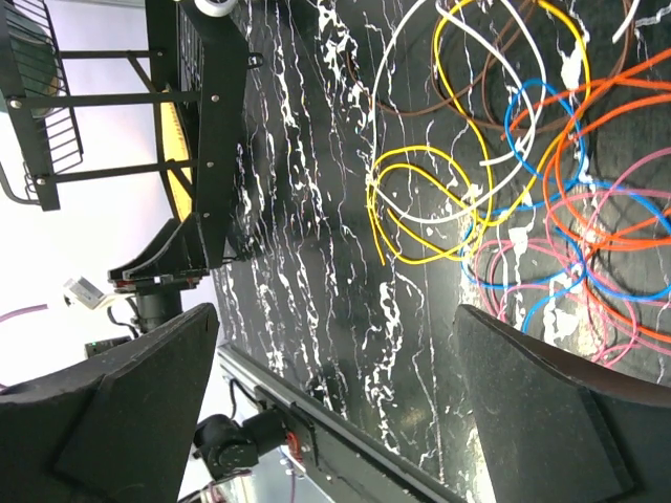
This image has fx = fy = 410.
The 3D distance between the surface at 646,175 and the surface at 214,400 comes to 0.944 m.
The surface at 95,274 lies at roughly 0.783 m from the camera.
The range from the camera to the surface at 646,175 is 0.213 m.
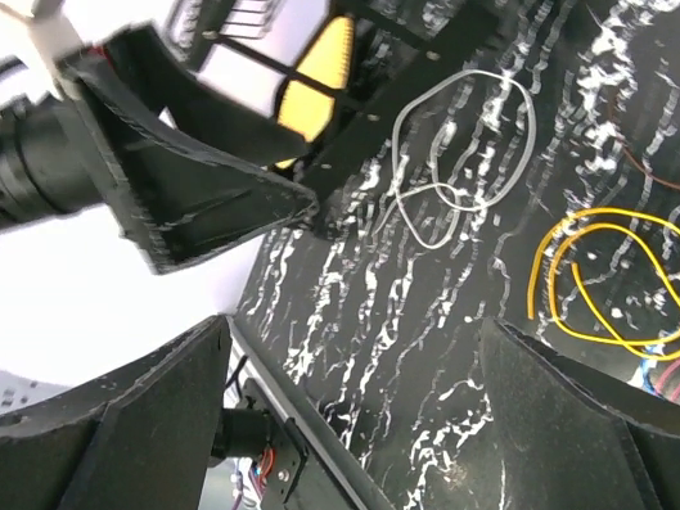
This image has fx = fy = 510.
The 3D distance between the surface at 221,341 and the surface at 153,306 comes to 0.802 m.
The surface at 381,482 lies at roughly 0.499 m from the camera.
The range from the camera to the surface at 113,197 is 0.219 m.
